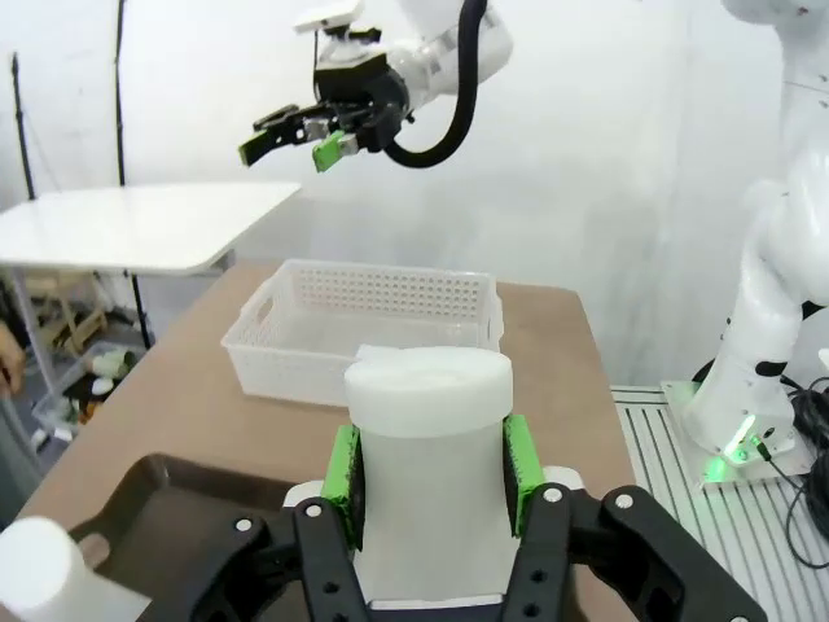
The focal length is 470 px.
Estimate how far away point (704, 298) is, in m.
1.390
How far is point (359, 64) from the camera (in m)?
0.413
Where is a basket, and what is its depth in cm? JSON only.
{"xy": [404, 311], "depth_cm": 64.0}
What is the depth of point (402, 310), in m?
0.639
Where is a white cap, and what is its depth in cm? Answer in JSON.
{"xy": [419, 391], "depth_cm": 11.5}
